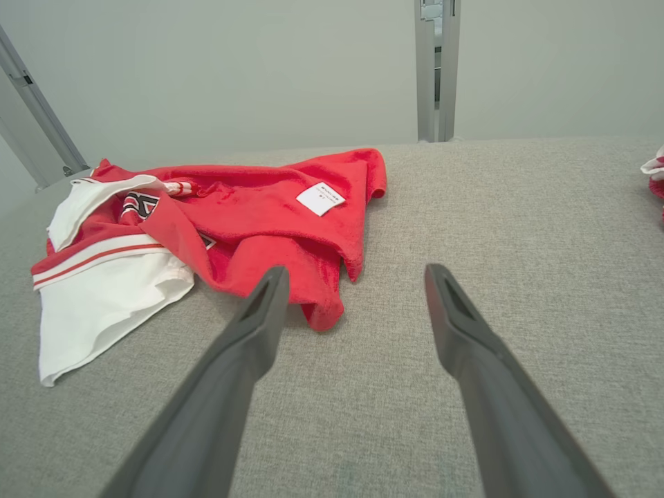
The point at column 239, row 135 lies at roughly 84.7 cm from the camera.
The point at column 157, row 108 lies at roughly 85.2 cm from the camera.
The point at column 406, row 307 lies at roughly 22.9 cm from the camera.
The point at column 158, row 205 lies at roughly 30.2 cm from the camera.
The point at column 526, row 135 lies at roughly 68.7 cm from the camera.
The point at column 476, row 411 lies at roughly 7.1 cm from the camera.
